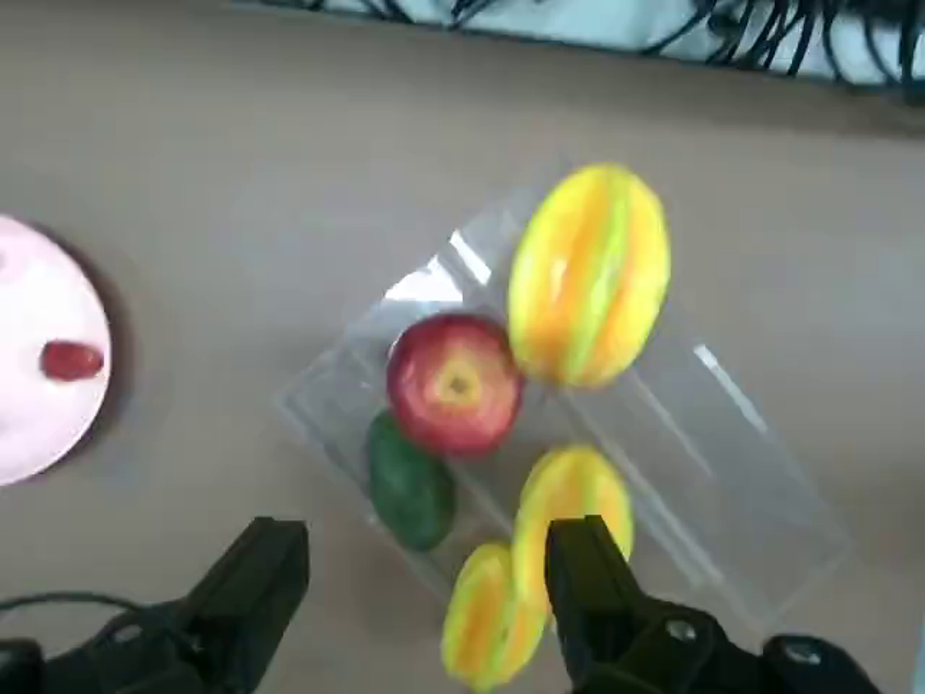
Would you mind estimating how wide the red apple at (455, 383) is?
Approx. 70 millimeters.
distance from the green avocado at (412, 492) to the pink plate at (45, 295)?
Approx. 307 millimeters.
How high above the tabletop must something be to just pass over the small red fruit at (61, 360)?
Approx. 26 millimeters.
